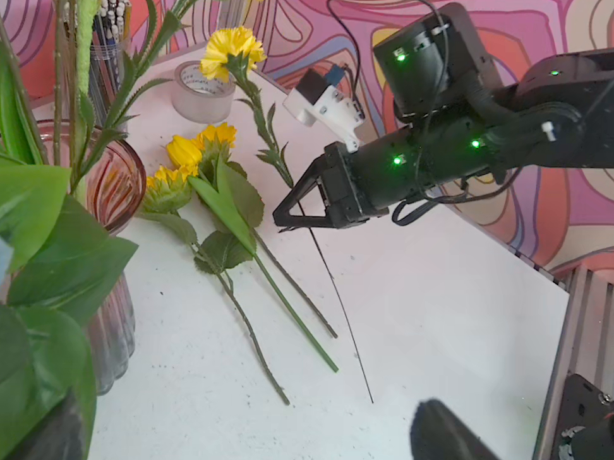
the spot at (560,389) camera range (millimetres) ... 554
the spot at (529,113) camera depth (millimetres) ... 316
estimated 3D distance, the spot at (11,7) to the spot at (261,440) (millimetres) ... 554
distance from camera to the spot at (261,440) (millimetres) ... 396
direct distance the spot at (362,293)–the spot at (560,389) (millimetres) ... 241
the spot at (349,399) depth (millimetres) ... 449
